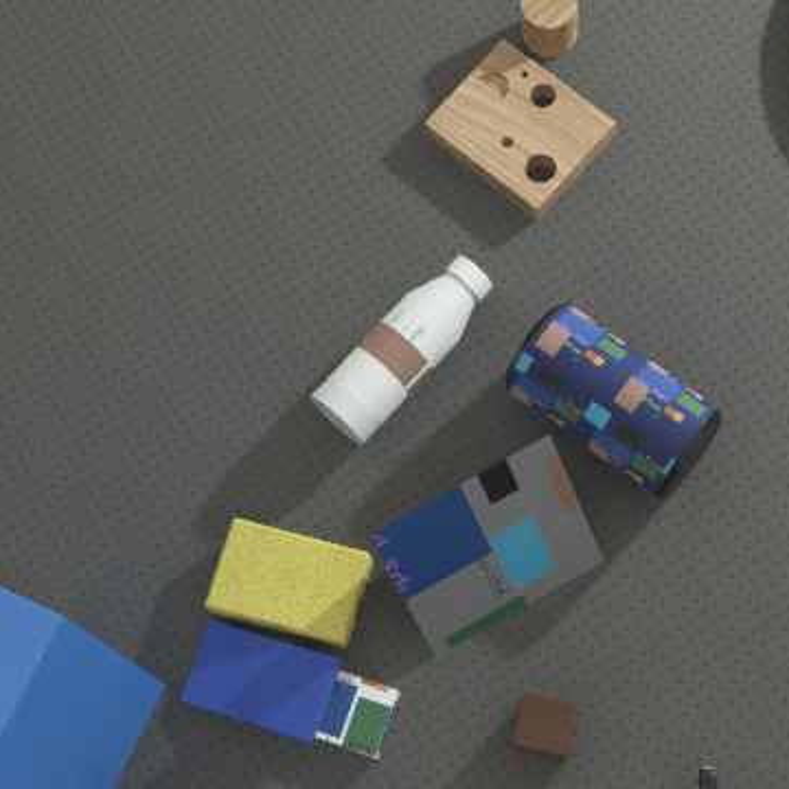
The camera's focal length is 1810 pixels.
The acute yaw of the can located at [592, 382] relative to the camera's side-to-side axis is 39°.
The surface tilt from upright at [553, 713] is 90°.
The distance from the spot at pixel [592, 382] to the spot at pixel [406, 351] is 12 cm.
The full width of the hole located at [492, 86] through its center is 2 cm.
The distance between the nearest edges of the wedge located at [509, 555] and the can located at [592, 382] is 2 cm.
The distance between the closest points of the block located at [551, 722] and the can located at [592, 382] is 13 cm.
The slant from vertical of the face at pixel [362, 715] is 90°.
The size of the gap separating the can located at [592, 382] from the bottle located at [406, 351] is 4 cm.
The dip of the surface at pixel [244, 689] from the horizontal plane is 14°.
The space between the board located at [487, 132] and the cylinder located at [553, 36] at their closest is 1 cm.
